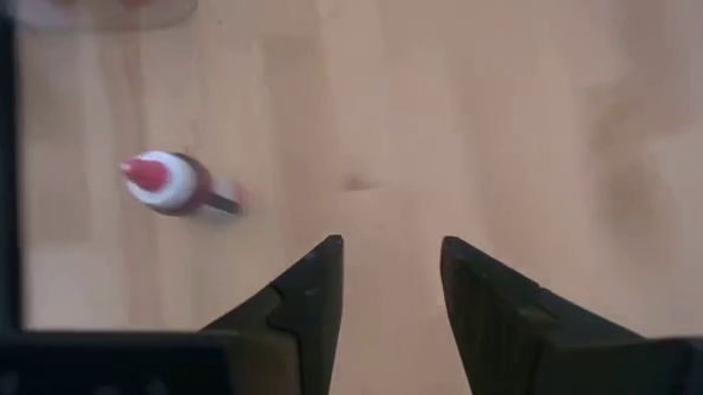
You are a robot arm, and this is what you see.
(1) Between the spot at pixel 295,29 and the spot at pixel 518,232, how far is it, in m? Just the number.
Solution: 0.233
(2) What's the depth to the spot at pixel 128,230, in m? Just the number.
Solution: 0.286
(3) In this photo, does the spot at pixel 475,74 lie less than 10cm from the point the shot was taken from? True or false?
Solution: false
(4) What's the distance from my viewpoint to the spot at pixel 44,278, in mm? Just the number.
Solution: 282
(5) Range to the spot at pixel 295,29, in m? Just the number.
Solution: 0.306
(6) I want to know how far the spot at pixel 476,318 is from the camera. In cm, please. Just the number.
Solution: 8.8
